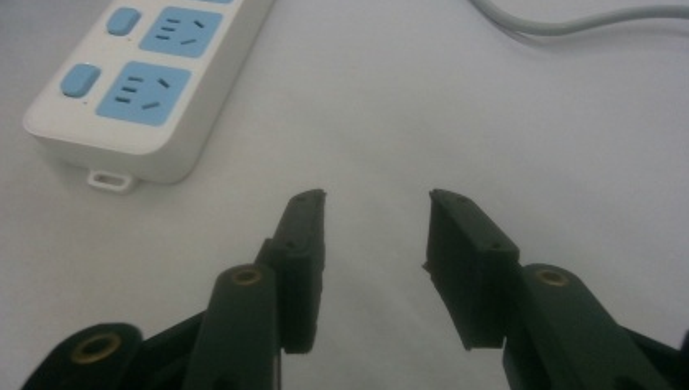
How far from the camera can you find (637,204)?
175 millimetres

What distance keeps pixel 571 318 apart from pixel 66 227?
0.653ft

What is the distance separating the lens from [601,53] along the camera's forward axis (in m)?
0.220

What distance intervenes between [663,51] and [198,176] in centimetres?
28.7

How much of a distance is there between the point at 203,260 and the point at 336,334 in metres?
0.068

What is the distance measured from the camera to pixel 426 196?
175 millimetres

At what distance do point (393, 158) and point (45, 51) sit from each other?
22.1 cm

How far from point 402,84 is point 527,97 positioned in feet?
0.235

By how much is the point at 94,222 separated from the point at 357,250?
124mm

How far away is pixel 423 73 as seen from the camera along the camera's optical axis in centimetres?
21.1

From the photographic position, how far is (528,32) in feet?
0.726

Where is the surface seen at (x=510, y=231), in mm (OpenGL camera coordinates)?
(78, -17, -168)

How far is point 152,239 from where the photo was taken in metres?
0.164

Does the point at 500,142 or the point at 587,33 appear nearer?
the point at 500,142

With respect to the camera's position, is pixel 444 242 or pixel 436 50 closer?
pixel 444 242

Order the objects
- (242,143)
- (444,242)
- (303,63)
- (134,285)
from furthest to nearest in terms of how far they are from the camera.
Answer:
(303,63) > (242,143) > (134,285) > (444,242)

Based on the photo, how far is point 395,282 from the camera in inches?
6.18

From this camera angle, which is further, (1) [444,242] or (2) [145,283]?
(2) [145,283]

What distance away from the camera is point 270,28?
0.743ft

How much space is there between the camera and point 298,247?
74 millimetres

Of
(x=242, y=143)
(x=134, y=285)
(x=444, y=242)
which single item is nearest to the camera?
(x=444, y=242)

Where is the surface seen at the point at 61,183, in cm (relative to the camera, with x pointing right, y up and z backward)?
(-14.1, 0.6, -17.6)

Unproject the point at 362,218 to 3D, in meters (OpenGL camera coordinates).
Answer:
(0.009, -0.011, -0.170)
